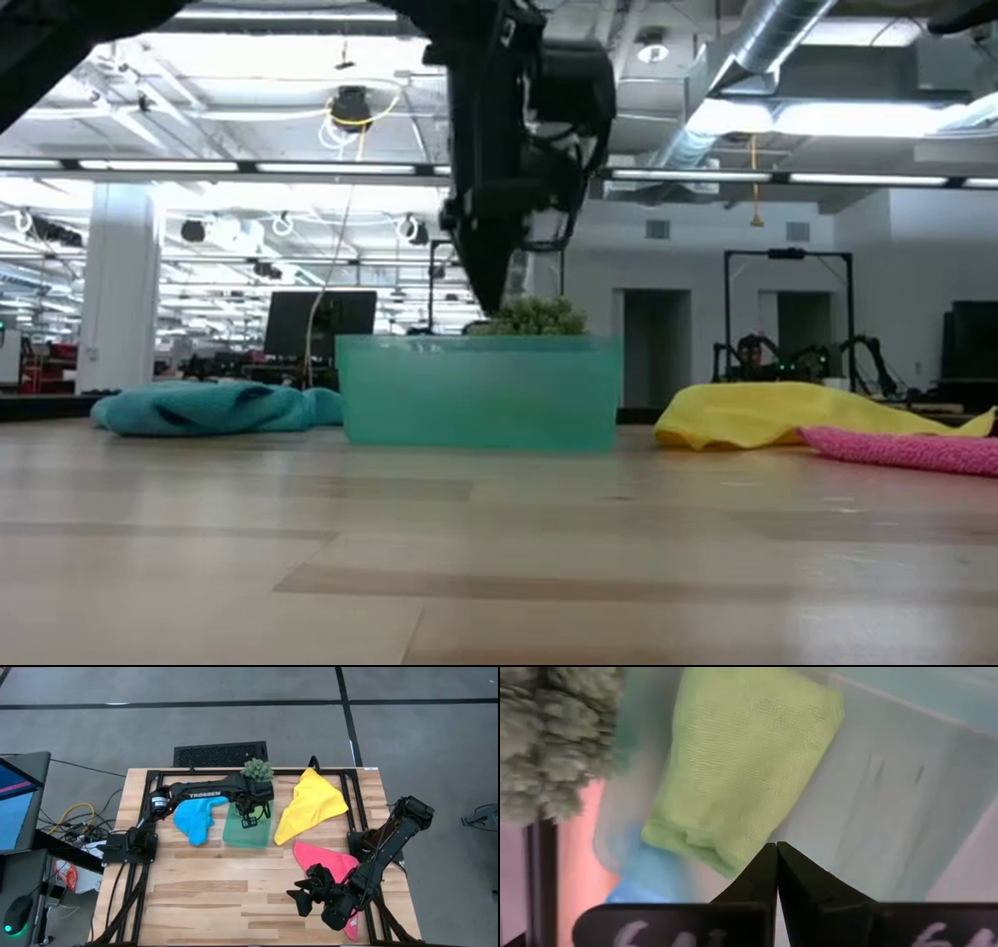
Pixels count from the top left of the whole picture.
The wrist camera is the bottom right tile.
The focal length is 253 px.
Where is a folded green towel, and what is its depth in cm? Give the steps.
Position in the image: (742, 760)
Opposite edges: (673, 737), (801, 791)
Size in the image = √((801 - 673)² + (791 - 737)²) = 139 px
Physical size ≈ 9.2 cm
Distance from the camera = focal length × physical size / size in the image = 253 × 9.2 / 139 = 16.7 cm
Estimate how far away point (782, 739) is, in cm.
15.9
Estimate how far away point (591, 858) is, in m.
0.25
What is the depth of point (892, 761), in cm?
17.7
